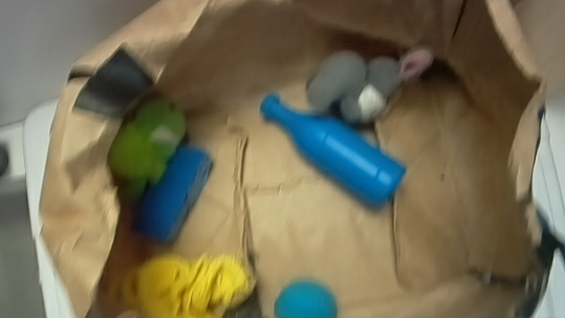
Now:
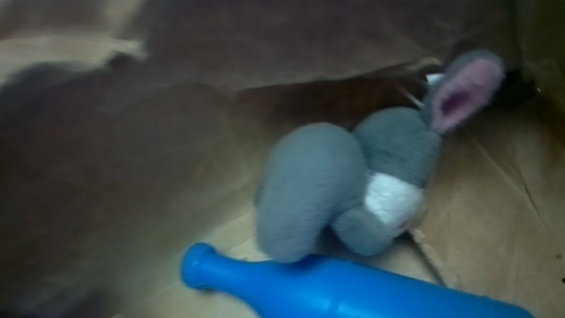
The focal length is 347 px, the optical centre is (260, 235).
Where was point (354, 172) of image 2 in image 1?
[358, 80]
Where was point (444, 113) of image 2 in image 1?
[405, 69]
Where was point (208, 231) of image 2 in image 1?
[278, 87]
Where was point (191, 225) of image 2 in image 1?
[269, 83]
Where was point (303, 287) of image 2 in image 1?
[317, 125]
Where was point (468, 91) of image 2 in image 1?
[416, 62]
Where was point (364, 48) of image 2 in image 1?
[384, 26]
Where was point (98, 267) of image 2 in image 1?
[215, 88]
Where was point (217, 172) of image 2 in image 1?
[293, 59]
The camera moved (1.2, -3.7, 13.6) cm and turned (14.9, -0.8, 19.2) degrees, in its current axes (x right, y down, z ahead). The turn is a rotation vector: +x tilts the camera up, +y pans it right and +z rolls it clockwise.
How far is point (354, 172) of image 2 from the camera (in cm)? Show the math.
Match in image 1: (358, 80)
Lens distortion: small
Without the rotation = (358, 80) rotated by (-14.9, 0.8, -19.2) degrees = (317, 155)
Shift in x = 317 - 354 = -37 px
Pixels from centre = 317 - 260 = 57 px
Depth = (focal length * move right - pixels from centre * move ahead) / shift = (347 * 1.2 - 57 * 13.6) / (-37) = (416.4 - 775.2) / (-37) = -358.8 / (-37) = 9.7 cm
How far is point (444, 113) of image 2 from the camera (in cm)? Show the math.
Match in image 1: (405, 69)
Lens distortion: too large to triangulate
Depth ~ 9.2 cm
